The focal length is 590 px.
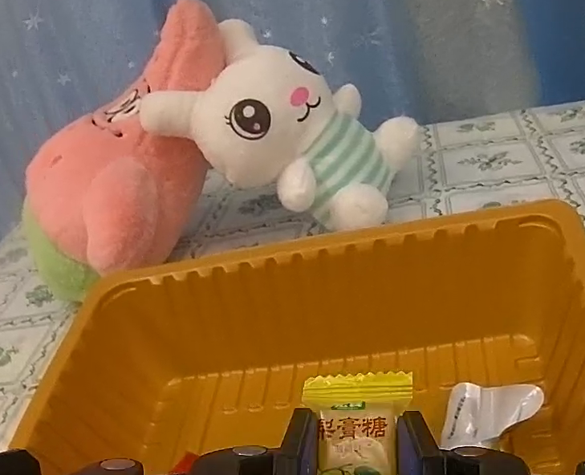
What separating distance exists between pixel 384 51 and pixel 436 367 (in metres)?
0.488

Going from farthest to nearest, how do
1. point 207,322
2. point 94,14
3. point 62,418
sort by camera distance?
point 94,14 → point 207,322 → point 62,418

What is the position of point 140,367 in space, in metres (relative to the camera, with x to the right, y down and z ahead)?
(-0.090, 0.075, 0.339)

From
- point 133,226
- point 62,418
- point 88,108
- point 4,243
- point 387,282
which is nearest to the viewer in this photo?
point 62,418

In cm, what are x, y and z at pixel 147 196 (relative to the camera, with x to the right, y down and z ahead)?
(-9.8, -2.8, 39.8)

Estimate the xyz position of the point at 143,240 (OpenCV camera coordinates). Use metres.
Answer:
(-0.096, 0.001, 0.380)

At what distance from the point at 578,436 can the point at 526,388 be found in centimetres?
3.3

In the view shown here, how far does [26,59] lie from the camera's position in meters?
0.859

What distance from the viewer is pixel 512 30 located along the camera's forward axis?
532 millimetres

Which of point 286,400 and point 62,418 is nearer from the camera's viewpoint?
point 62,418

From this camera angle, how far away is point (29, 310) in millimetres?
499

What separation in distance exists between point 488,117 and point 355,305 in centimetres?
35.4

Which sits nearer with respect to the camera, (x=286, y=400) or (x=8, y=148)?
(x=286, y=400)

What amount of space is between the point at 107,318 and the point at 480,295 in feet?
0.677

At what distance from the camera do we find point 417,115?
658mm

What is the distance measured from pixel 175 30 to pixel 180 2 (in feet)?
0.074

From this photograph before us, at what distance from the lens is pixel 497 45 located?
545 millimetres

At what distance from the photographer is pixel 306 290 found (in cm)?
31.5

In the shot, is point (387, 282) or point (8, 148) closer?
point (387, 282)

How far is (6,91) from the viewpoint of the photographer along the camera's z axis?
925mm

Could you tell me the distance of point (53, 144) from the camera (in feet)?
1.452

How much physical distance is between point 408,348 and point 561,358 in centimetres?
8.9

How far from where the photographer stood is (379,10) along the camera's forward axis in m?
0.667
